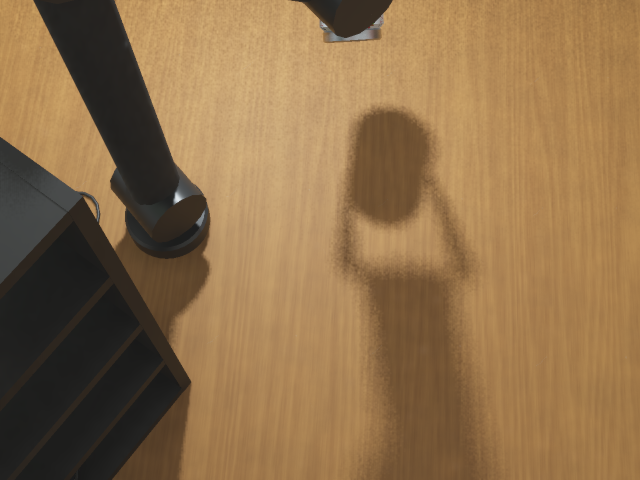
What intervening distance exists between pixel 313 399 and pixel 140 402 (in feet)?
0.741

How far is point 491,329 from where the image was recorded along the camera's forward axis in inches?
47.78

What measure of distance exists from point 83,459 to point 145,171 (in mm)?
341

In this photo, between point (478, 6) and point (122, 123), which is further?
point (478, 6)

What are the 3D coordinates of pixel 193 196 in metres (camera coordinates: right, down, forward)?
(-0.165, -0.057, 1.165)

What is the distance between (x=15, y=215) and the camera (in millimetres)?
671

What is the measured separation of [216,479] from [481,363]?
1.245 ft

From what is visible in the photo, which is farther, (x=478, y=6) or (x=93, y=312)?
(x=478, y=6)

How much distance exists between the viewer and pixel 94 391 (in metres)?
1.033

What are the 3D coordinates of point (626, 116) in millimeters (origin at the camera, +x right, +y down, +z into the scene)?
(461, -186, 1343)

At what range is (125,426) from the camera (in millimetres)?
1153

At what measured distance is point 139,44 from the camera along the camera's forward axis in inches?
55.43

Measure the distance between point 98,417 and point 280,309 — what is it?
308 millimetres

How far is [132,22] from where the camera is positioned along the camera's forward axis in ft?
4.675

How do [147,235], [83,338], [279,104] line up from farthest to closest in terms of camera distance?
[279,104] → [147,235] → [83,338]

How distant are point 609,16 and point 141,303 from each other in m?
0.924

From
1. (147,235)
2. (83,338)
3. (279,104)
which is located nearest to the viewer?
(83,338)

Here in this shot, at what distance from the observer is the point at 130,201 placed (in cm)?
117.2

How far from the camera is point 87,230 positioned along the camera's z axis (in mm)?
713

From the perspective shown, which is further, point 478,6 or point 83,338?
point 478,6

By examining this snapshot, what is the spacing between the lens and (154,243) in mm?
1234

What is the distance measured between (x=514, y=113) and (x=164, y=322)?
60.3 cm

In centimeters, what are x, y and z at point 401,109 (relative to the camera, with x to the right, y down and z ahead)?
(12.3, -19.8, 135.3)
